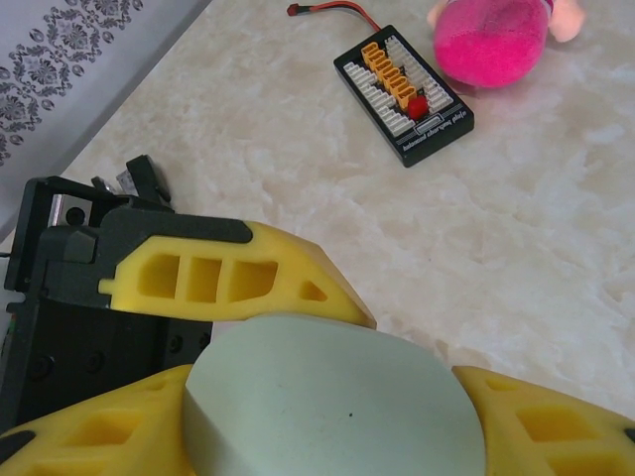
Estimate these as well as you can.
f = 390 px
I'd like to know the distance between point column 487, row 76 and point column 381, row 46. [centimetres]
~12 cm
I'd like to know the distance between point column 604, row 247 and point column 568, row 220. [centimetres]
~3 cm
I'd like to know the distance between point column 101, row 59 and point column 360, row 324. [centimetres]
~59 cm
